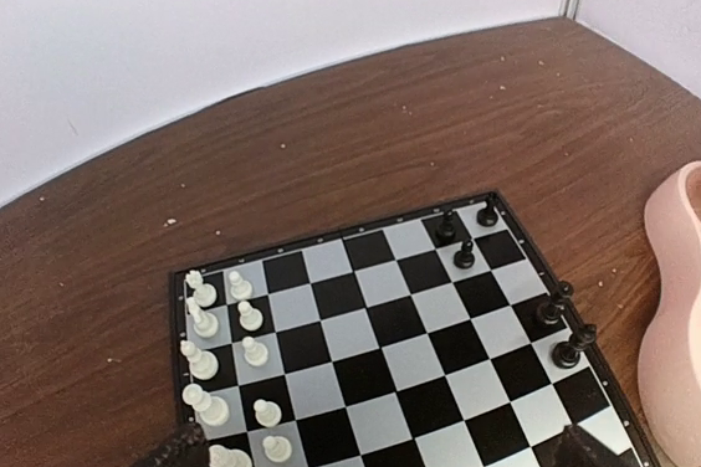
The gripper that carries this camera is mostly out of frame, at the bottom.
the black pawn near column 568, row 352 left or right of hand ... Right
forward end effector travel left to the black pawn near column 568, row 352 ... 5.1 inches
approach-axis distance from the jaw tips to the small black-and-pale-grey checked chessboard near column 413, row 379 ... 5.0 inches
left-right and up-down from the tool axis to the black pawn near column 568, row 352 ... Right: 4.7 inches / down: 3.2 inches
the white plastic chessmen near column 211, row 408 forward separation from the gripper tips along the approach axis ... 3.9 inches
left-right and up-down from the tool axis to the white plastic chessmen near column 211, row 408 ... Left: 4.1 inches / down: 4.0 inches
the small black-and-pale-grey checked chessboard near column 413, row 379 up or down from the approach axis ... Down
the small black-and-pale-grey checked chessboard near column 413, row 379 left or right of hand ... Right
